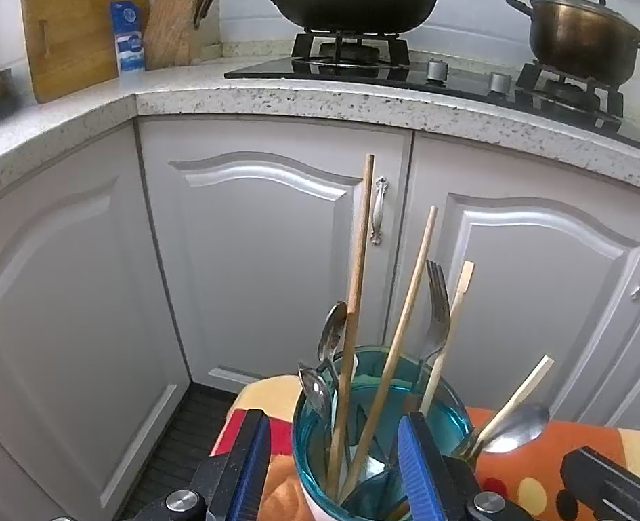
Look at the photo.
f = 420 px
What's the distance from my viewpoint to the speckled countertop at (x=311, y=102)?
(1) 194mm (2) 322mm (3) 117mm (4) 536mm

4

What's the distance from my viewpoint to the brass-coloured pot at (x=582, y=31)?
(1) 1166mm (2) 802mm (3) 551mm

3

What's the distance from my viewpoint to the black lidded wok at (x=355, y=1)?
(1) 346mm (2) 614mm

2

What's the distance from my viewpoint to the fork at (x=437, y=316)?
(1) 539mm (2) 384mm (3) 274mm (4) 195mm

3

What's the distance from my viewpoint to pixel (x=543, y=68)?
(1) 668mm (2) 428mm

1

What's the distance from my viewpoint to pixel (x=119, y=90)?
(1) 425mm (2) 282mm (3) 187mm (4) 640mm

4

